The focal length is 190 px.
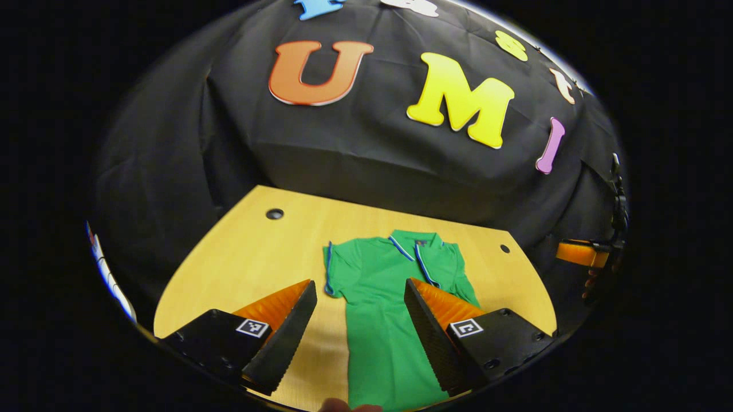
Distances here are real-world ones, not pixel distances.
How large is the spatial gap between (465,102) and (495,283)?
63.3 centimetres

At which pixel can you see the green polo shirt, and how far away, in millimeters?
[380, 320], 291 millimeters

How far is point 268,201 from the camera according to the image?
1.873 ft

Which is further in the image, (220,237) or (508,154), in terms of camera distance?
(508,154)

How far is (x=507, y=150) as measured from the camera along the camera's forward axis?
1.543 feet

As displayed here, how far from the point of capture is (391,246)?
19.47 inches

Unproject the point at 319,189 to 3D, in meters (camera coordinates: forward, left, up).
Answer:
(0.624, 0.159, 0.080)

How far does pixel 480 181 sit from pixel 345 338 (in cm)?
65.9

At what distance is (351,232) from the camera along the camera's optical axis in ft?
1.721

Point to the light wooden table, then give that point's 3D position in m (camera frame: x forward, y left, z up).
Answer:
(252, 257), at (0.359, 0.263, -0.130)

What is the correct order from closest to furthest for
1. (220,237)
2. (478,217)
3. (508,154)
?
(220,237) < (508,154) < (478,217)

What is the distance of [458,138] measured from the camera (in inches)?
19.38

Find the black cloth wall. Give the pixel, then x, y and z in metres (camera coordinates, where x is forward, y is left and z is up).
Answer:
(355,148), at (0.531, 0.027, 0.210)

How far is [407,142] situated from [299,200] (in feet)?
1.376

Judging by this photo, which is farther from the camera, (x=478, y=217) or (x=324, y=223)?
(x=478, y=217)

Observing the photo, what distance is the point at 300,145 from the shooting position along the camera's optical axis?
0.530 m

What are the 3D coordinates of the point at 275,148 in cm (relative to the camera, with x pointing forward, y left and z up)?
(53.1, 30.0, 23.1)

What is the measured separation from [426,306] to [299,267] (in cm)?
34.1

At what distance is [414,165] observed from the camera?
1.811 ft

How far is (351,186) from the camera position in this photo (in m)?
0.609
